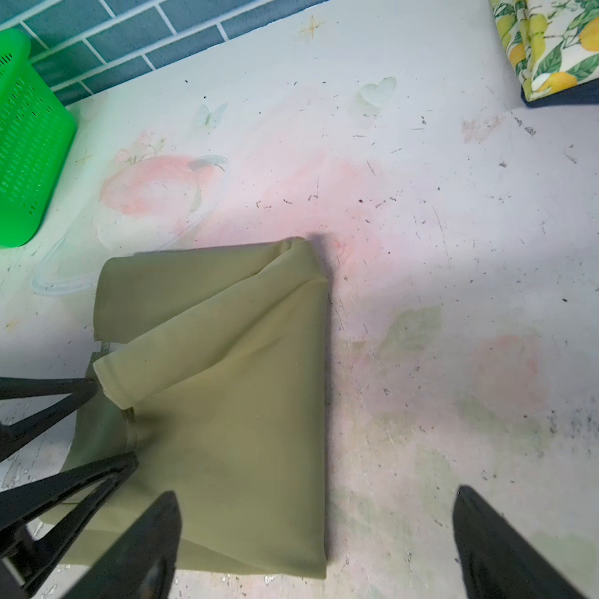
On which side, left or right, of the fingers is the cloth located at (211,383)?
left
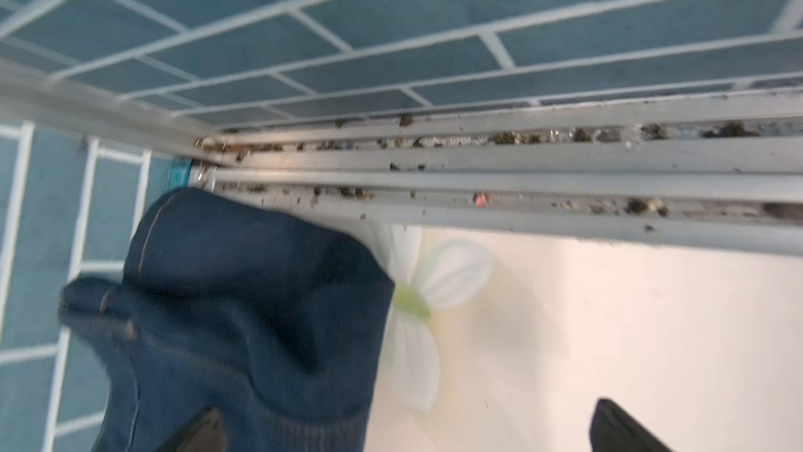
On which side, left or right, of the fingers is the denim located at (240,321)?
left
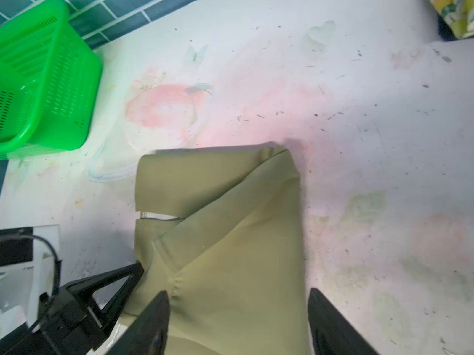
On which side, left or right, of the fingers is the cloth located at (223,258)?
left
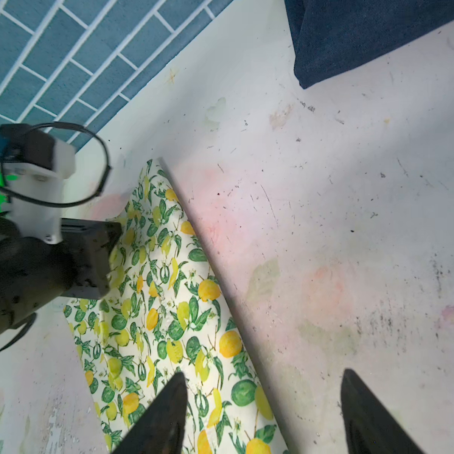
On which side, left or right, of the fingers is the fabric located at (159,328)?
left
